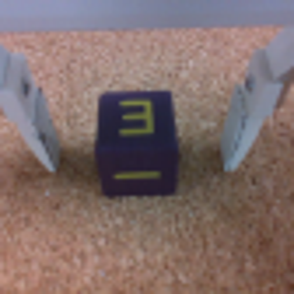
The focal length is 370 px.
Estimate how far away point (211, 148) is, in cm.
19.3
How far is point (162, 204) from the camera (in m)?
0.17
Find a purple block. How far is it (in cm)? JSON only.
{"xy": [138, 148], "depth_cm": 15.1}
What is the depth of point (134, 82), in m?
0.23
